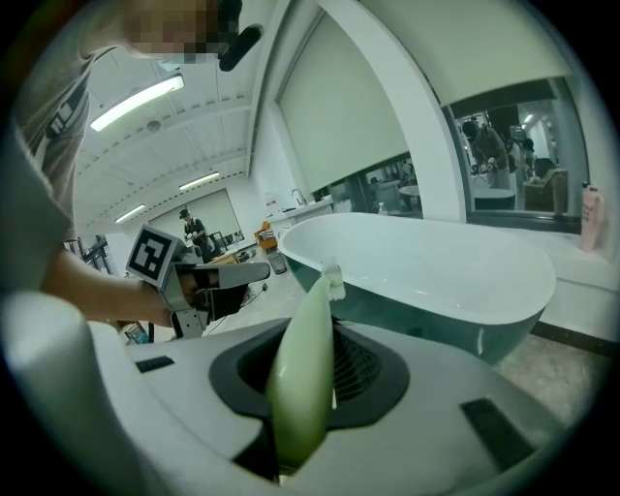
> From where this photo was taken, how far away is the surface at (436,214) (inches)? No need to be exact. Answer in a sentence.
The surface at (436,214) has a depth from the camera of 24 inches.
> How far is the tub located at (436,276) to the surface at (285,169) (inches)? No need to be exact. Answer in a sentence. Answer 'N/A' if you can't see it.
The segment joining the tub located at (436,276) and the surface at (285,169) has a length of 85 inches.
